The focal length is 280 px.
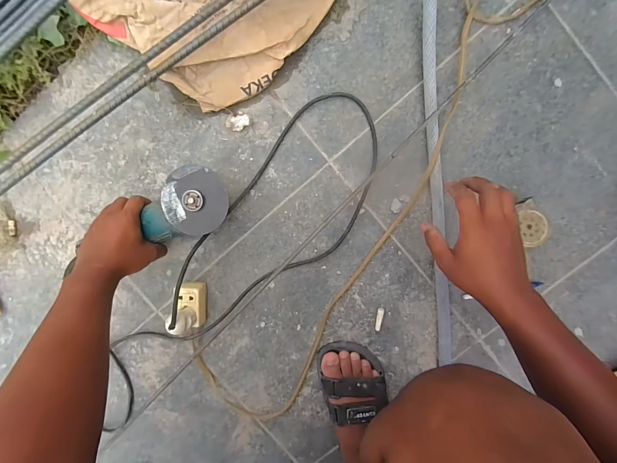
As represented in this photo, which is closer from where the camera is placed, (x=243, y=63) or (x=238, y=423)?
(x=243, y=63)

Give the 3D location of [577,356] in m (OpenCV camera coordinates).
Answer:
(0.280, 0.129, 0.296)

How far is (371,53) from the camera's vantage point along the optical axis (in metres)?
0.445

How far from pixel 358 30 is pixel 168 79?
0.982 ft

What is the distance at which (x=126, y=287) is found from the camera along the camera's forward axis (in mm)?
504

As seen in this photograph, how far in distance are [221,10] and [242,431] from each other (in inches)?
26.79

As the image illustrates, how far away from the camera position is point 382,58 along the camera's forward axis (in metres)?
0.444

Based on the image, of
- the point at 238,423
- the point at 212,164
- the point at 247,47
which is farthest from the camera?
the point at 238,423

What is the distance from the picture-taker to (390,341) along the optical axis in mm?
495

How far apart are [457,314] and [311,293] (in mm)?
252

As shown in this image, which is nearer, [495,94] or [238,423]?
[495,94]

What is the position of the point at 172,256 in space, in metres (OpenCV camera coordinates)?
(-0.234, 0.044, 0.492)

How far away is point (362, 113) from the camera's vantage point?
45.5cm

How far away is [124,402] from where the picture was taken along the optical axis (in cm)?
52.0

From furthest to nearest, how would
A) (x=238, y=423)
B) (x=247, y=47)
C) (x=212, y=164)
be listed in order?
(x=238, y=423) > (x=212, y=164) > (x=247, y=47)

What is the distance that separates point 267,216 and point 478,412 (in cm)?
37.7

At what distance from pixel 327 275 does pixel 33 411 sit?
37.3cm

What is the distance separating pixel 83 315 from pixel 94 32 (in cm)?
43.7

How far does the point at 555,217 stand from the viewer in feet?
1.513

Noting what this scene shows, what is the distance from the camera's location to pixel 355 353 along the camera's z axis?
48.6cm

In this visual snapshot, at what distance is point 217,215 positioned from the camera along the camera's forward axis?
40.0cm

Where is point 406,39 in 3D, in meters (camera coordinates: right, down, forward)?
(0.152, -0.297, 0.440)

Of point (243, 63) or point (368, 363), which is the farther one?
point (368, 363)
